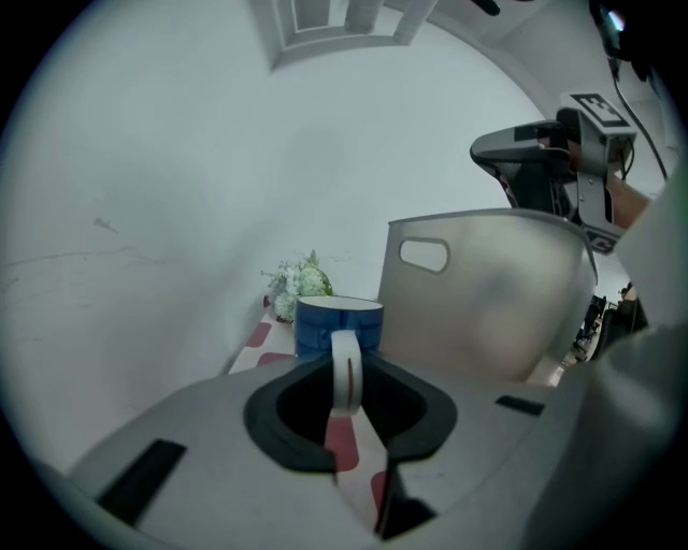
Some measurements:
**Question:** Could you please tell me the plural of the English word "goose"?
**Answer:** Geese

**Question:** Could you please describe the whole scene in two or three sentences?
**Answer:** A wide, round-edged view looks past a gripper toward a blue cup with a pale handle, on a surface patterned in red and white. Behind the cup are pale flowers against a white wall, and to the right stands a large greyish bin. Another handheld device with a black-and-white square marker is visible at the upper right.

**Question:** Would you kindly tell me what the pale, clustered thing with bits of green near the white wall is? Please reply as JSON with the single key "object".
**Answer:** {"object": "flowers"}

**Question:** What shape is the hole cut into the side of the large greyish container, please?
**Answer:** A rounded oblong

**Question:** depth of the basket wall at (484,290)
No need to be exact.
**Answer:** 9 centimetres

